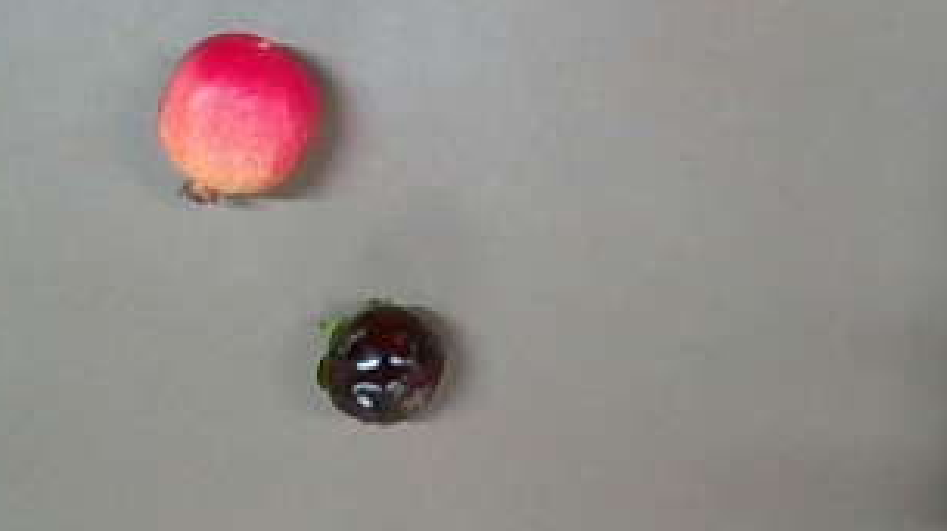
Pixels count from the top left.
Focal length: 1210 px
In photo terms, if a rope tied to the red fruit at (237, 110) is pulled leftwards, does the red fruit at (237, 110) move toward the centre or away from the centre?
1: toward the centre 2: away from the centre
2
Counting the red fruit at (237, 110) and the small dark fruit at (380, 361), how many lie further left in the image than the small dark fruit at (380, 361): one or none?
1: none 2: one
2
